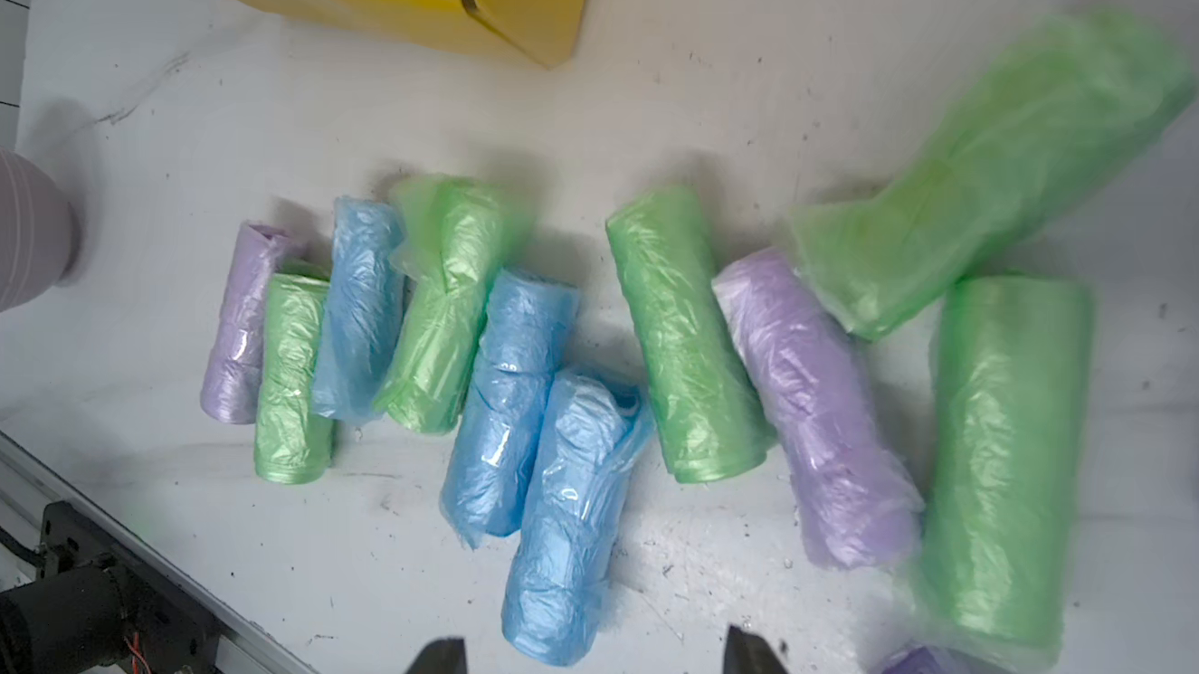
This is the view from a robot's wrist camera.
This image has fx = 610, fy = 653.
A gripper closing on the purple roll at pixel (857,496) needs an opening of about 3 cm.
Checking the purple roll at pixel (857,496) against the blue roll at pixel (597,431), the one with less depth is the purple roll.
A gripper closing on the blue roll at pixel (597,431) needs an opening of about 4 cm.
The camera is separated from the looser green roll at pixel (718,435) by 22 cm.
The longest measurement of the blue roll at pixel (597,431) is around 11 cm.
